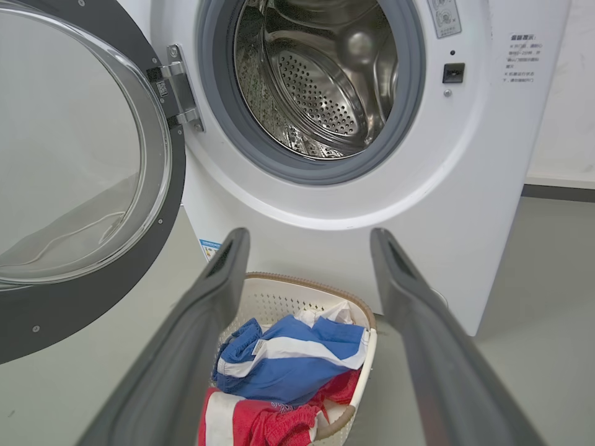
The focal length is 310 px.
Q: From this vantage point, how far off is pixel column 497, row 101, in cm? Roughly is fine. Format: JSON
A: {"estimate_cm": 33}
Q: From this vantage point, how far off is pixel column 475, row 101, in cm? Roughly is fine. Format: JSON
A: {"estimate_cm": 35}
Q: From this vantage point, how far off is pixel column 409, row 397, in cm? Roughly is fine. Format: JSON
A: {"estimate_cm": 51}
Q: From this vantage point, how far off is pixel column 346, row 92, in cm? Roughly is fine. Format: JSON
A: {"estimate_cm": 77}
